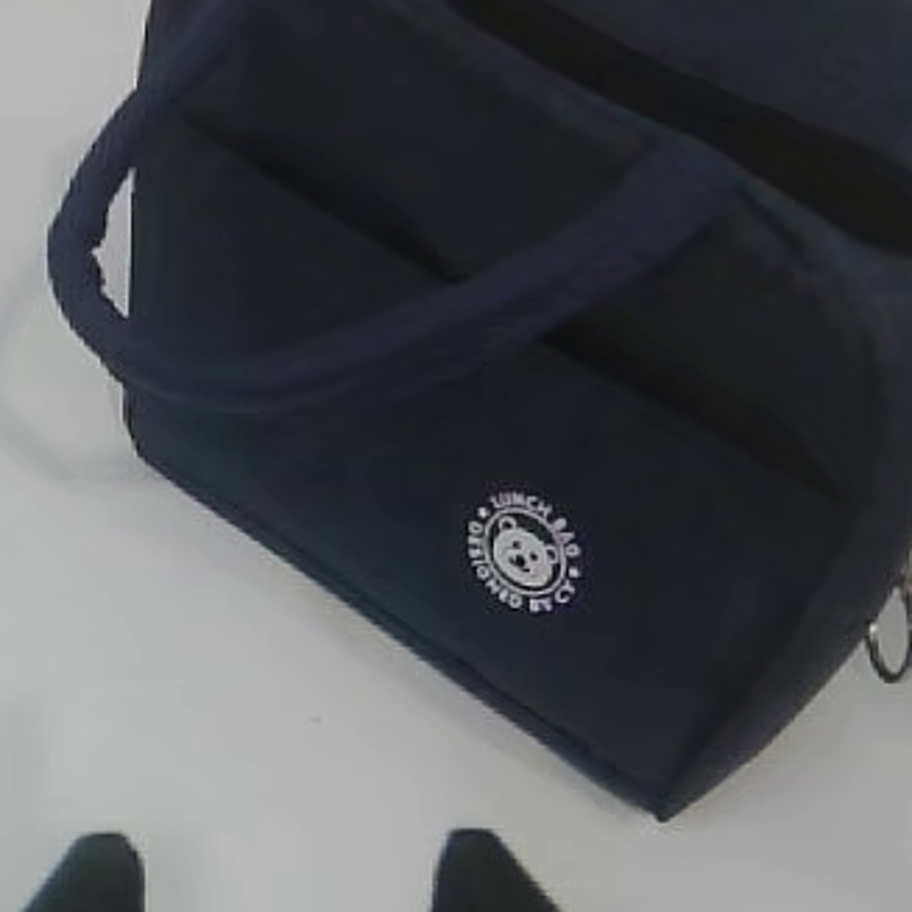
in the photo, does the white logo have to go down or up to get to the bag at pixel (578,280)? Up
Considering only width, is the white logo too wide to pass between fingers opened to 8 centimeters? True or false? False
